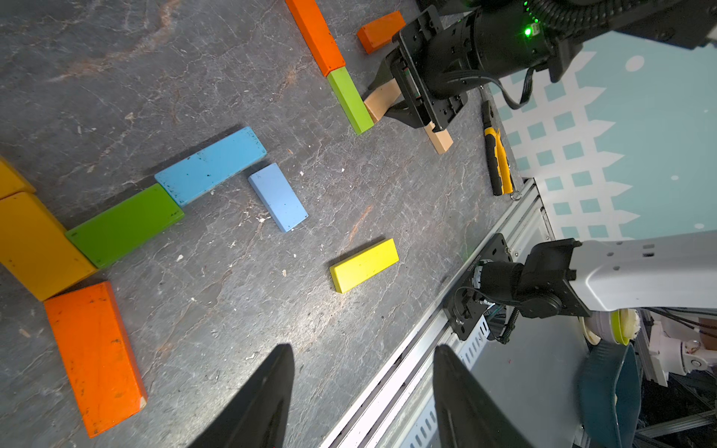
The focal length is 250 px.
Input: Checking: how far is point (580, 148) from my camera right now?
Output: roughly 499 millimeters
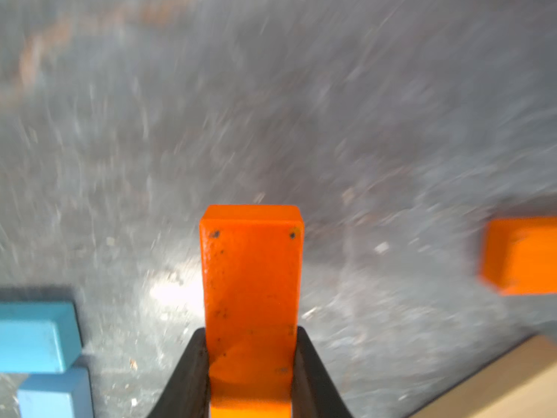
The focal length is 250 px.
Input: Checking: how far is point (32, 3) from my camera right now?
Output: roughly 92 millimeters
